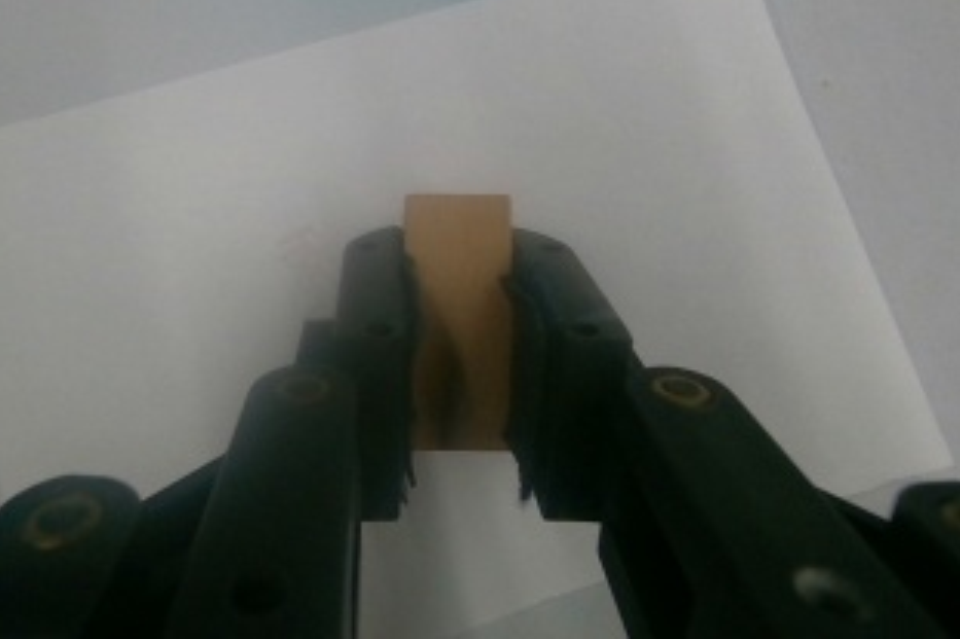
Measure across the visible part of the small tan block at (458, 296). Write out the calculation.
Actual span: about 3.6 cm
Endpoints: (458, 196), (458, 449)
Apparent span = 449 - 196 = 253 px
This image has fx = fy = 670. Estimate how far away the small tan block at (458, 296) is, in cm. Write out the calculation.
Distance from the camera = focal length * actual span / apparent span = 670 * 3.6 / 253 = 9.5 cm
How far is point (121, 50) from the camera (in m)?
0.117
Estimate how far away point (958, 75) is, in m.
0.126
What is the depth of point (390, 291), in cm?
8.5
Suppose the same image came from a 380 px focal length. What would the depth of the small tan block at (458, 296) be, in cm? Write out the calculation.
Distance from the camera = focal length * actual span / apparent span = 380 * 3.6 / 253 = 5.4 cm
